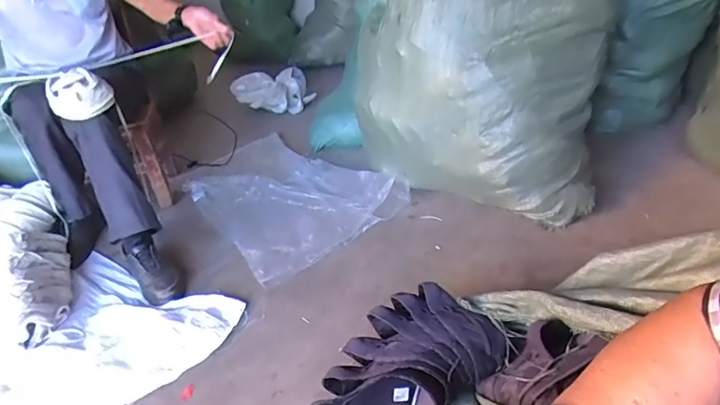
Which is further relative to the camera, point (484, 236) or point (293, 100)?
point (293, 100)

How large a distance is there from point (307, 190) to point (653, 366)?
4.825 ft

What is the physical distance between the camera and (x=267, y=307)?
1.171 meters

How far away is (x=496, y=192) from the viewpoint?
1422 millimetres

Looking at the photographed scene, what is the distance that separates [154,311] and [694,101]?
7.976ft

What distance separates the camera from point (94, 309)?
4.038ft

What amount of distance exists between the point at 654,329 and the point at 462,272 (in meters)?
1.008

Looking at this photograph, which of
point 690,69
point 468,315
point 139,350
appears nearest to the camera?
point 468,315

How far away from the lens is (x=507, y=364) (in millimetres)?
848

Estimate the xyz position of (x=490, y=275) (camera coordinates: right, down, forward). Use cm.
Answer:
(38.0, 21.3, 130.4)

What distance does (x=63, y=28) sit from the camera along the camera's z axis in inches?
54.14

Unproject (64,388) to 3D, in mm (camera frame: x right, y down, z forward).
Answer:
(-631, 399, 994)

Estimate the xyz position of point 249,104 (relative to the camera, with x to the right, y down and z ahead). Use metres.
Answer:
(-0.583, -0.517, 2.437)

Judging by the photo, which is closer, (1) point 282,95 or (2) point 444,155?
(2) point 444,155

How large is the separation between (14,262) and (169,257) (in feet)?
1.171

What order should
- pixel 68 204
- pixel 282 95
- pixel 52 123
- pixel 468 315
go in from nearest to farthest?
pixel 468 315 < pixel 52 123 < pixel 68 204 < pixel 282 95

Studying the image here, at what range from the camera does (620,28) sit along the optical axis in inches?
70.26

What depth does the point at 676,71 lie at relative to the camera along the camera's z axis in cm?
199.6

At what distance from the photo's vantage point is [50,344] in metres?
1.104

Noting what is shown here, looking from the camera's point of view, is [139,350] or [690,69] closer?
[139,350]

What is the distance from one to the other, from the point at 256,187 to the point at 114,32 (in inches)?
26.41

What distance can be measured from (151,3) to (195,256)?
0.804 meters

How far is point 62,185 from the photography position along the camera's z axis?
1360mm
